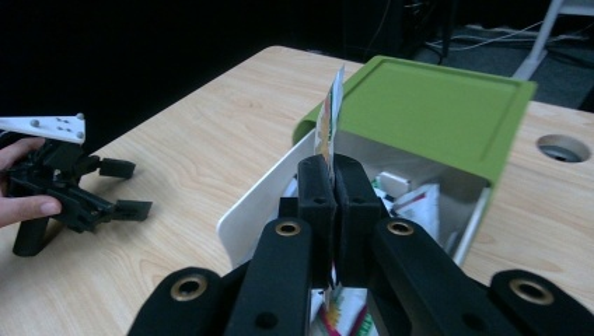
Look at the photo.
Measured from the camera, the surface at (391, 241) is three inches away.
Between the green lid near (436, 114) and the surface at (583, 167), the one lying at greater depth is the surface at (583, 167).
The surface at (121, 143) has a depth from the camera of nineteen inches.
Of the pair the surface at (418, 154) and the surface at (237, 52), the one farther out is the surface at (237, 52).
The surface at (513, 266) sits ten inches from the camera.
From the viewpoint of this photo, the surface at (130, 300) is twelve inches away.
